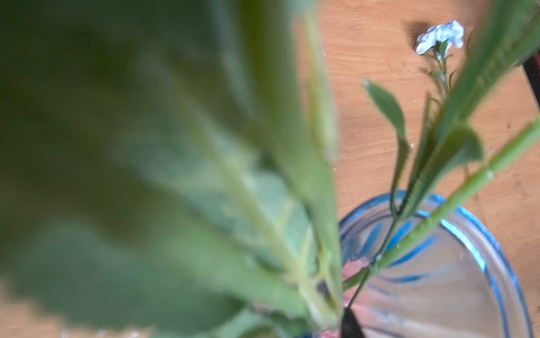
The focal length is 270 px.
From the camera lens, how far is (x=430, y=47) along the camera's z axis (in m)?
0.434

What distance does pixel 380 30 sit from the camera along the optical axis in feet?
1.382

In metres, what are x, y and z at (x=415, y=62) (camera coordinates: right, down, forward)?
(0.243, -0.166, 0.424)

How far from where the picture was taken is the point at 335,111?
362mm

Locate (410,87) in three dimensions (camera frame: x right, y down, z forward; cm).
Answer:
(22.7, -12.3, 40.9)

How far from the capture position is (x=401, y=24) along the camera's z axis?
17.22 inches

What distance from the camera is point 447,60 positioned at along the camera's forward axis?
441 mm

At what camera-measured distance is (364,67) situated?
0.394 m

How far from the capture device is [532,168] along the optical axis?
0.438m

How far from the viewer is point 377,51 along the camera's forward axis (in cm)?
40.9

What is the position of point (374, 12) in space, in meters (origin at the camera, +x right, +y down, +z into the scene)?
(0.173, -0.241, 0.428)

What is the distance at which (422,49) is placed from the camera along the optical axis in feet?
1.377
